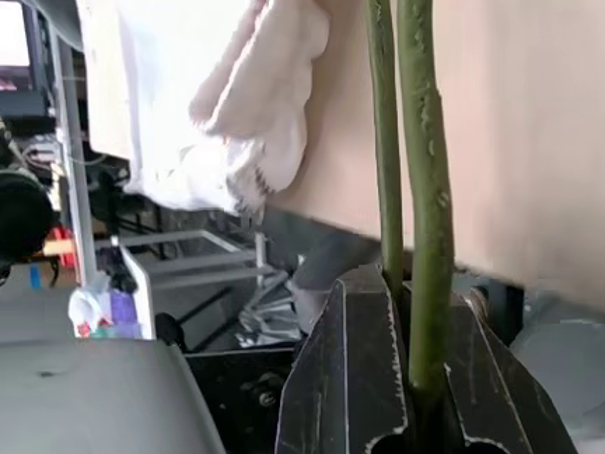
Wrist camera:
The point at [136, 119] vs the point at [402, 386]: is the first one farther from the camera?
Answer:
yes
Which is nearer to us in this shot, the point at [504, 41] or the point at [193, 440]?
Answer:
the point at [504, 41]
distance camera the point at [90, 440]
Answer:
23.5cm
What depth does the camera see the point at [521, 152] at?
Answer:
11.6cm
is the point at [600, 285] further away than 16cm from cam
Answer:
no
